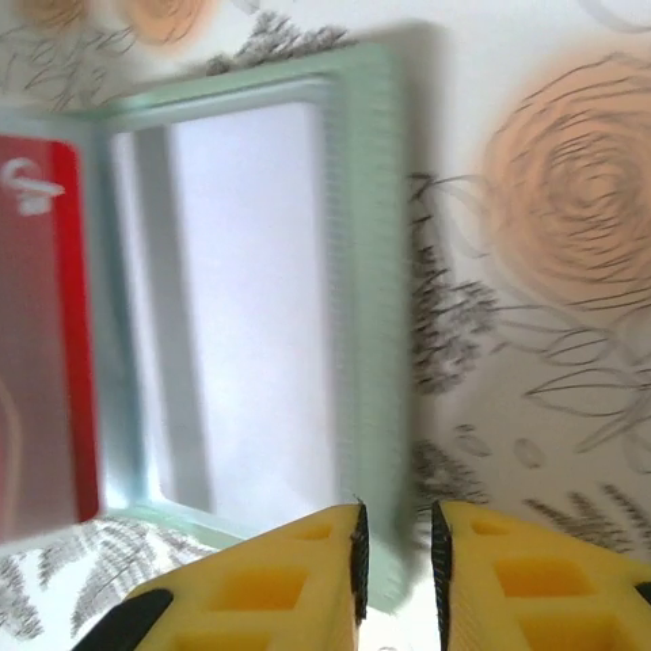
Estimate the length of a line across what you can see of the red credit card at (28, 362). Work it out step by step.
True size ≈ 8.0 cm
Edge pixels: (28, 139), (28, 536)
Apparent size = 536 - 139 = 397 px
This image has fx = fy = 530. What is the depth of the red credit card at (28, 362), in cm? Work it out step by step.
Depth = focal length * true size / apparent size = 530 * 8.0 / 397 = 10.7 cm
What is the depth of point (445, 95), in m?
0.093
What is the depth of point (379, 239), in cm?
9.9
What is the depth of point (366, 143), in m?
0.097
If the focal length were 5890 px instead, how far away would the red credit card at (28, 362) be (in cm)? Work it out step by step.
Depth = focal length * true size / apparent size = 5890 * 8.0 / 397 = 118.7 cm
